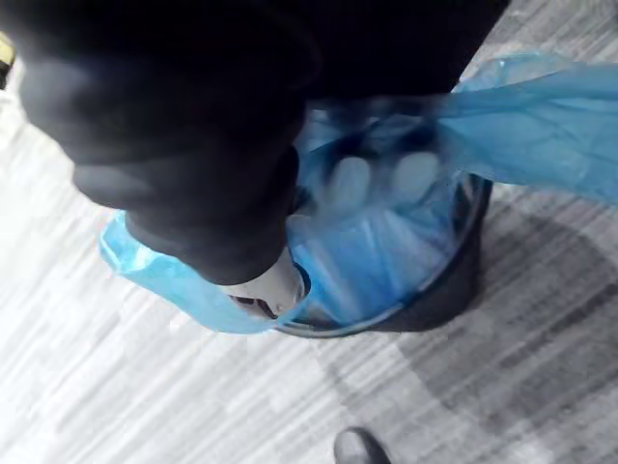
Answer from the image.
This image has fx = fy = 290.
Out of the surface at (113, 372) and the surface at (574, 101), closest to the camera is the surface at (574, 101).
As the crow flies, the surface at (113, 372) to the surface at (323, 49) is 89.8 centimetres.
The depth of the surface at (82, 180) is 6.9 centimetres.
The surface at (323, 49) is at a depth of 8.8 centimetres.
Of the surface at (58, 23) and the surface at (601, 132), the one sitting further away is the surface at (601, 132).
The surface at (391, 120) is at a depth of 10.7 centimetres.
